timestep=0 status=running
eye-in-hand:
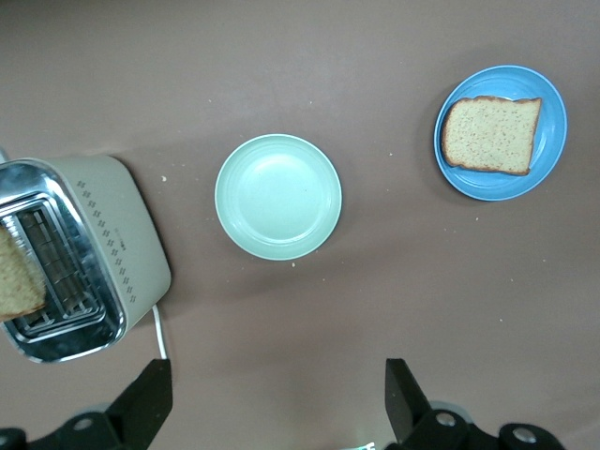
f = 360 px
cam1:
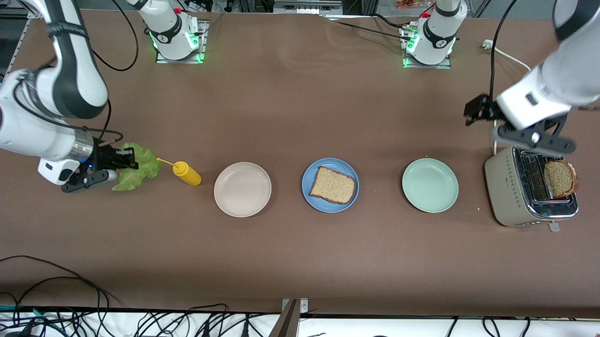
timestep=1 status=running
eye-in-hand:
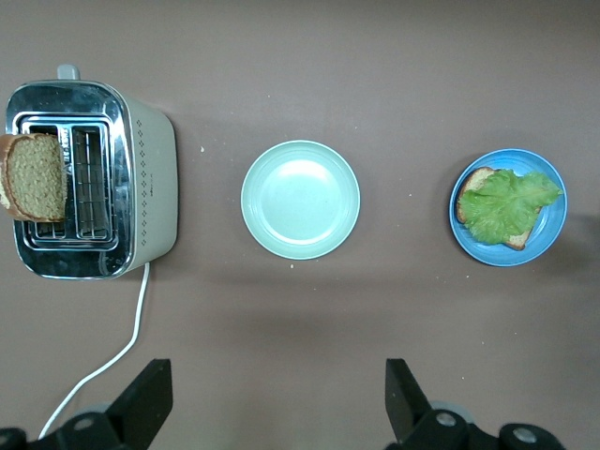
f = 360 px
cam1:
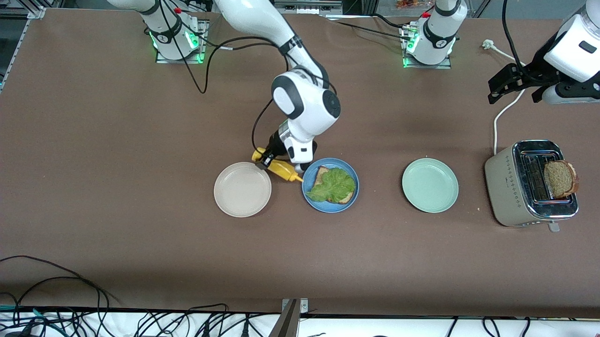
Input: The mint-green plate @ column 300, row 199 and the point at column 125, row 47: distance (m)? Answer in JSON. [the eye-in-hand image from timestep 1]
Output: {"value_m": 0.386}
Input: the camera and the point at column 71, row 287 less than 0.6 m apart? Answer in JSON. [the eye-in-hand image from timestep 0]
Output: {"value": true}
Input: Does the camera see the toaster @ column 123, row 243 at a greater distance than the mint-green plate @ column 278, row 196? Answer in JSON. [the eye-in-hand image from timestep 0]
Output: {"value": false}
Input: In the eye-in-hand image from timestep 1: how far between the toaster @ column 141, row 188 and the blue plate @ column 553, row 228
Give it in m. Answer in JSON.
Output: {"value_m": 0.652}
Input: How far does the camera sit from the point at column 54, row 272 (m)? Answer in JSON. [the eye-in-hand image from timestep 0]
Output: {"value_m": 0.442}
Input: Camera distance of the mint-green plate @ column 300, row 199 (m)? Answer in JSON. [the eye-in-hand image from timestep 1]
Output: {"value_m": 0.622}
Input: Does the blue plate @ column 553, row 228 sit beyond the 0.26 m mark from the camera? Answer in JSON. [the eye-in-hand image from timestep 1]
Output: {"value": true}
